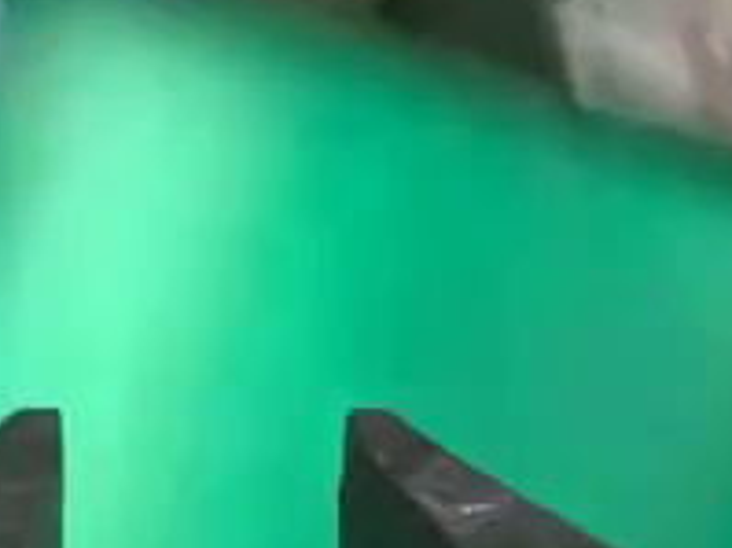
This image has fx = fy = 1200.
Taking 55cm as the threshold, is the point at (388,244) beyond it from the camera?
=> no
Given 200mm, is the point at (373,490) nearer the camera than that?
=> yes
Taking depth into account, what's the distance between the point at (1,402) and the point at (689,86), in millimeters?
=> 215mm
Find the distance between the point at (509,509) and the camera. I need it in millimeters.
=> 89mm
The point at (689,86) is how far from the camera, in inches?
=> 14.4in
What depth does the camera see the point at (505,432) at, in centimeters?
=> 30.5cm
